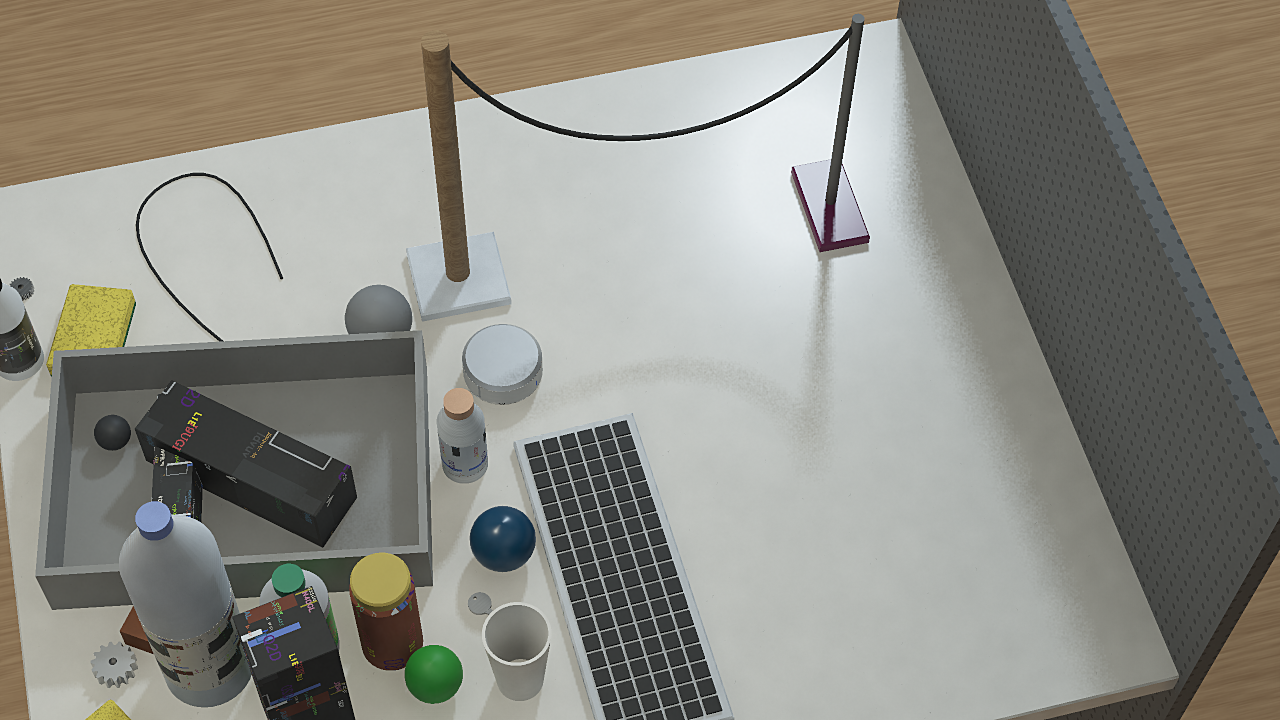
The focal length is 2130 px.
1. Could you work out the distance between the cup near [517, 643] and the jar near [385, 610]?
roughly 0.16 m
2. How far away from the viewer does the jar near [385, 610] sit?
Somewhere near 1.98 m.
3. If you stretched a string from the bottle near [462, 437] straight to the gear near [23, 287], how long would it be?
Approximately 0.55 m.
4. What is the distance between the camera and the bottle near [462, 437]?
I'd say 2.13 m.
5. Based on this photo, what's the distance between the spot at [370, 598] and the spot at [601, 309]?
Best guess: 0.49 m.
6. Camera-to-spot at [370, 598] range?
Somewhere near 1.98 m.
